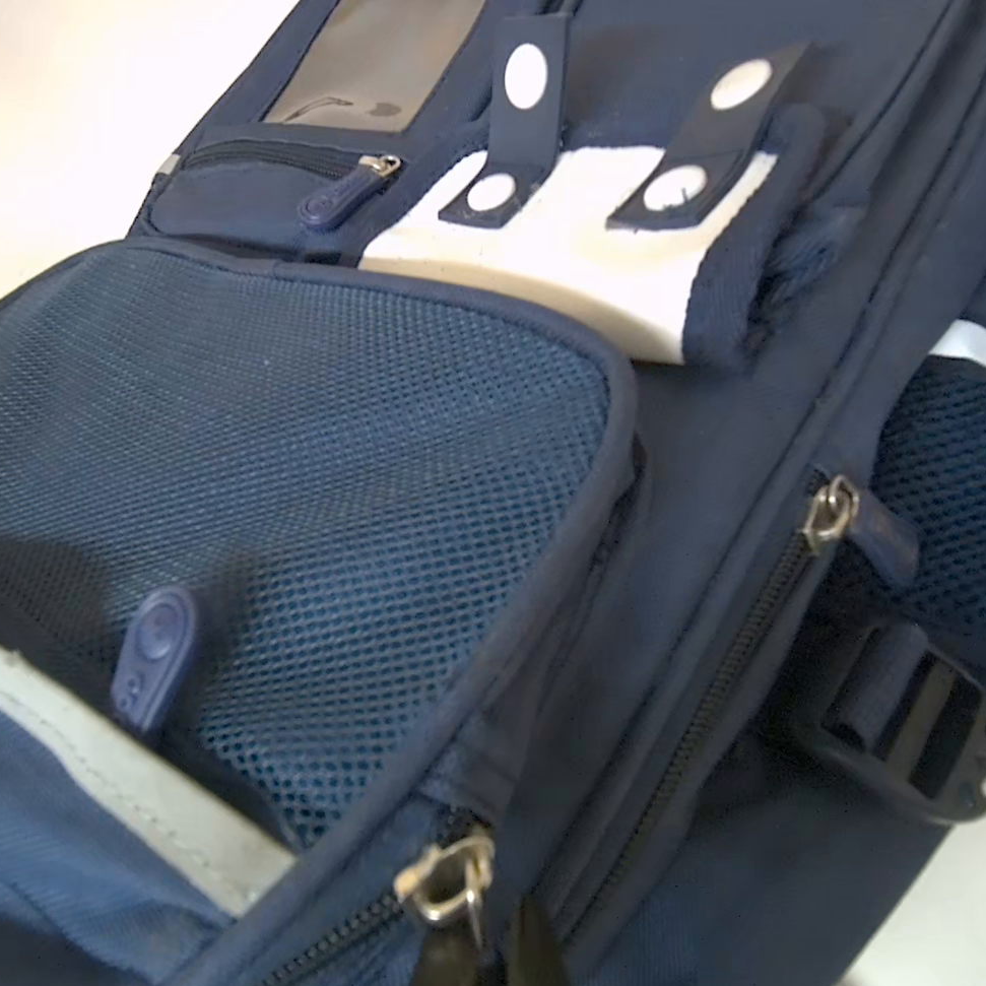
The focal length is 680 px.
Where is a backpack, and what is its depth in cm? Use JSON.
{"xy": [421, 621], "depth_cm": 10.8}
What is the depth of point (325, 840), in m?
0.096
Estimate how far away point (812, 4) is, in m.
0.179
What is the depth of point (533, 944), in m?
0.084
